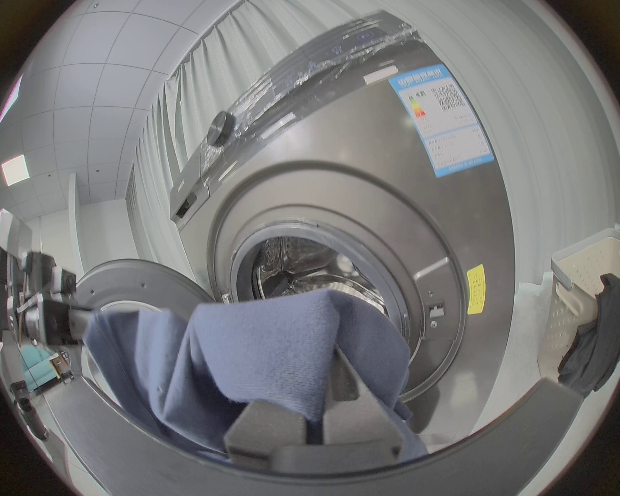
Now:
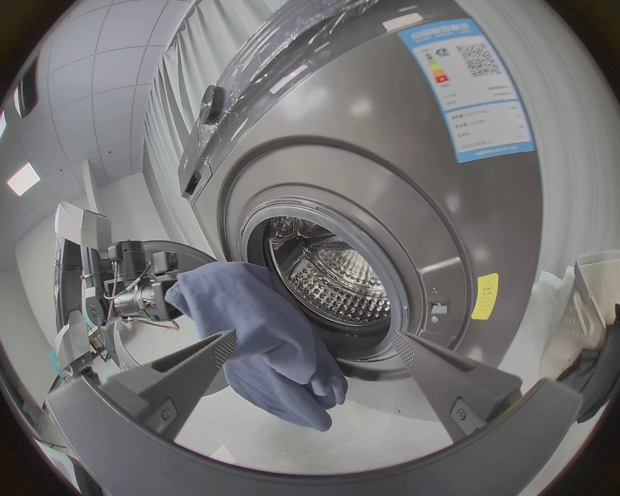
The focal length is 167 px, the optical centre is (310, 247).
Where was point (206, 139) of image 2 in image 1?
[210, 161]
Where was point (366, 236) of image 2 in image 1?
[364, 248]
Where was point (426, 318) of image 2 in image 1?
[425, 325]
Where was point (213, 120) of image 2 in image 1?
[220, 143]
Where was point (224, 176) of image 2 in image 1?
[222, 197]
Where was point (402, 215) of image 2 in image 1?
[394, 226]
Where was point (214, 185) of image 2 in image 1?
[210, 206]
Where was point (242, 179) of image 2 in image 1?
[241, 201]
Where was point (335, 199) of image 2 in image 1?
[333, 217]
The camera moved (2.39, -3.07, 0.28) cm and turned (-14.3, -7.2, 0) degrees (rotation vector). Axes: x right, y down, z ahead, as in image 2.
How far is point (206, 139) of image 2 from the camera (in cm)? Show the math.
Match in image 1: (210, 161)
Lens distortion: too large to triangulate
Depth ≈ 21.2 cm
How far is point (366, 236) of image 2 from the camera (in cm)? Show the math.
Match in image 1: (364, 248)
Lens distortion: small
With the camera's turn undone = (364, 248) rotated by (14.3, 7.2, 0) degrees = (391, 204)
Shift in y = 204 − 236 = -32 px
Pixels from centre = 204 − 247 = -43 px
Depth = (focal length × move down − pixels from centre × move ahead) ÷ shift = (167 × (-3.07) − (-43) × 0.28) ÷ (-32) = (-512.69 − (-12.04)) ÷ (-32) = -500.65 ÷ (-32) = 15.6 cm
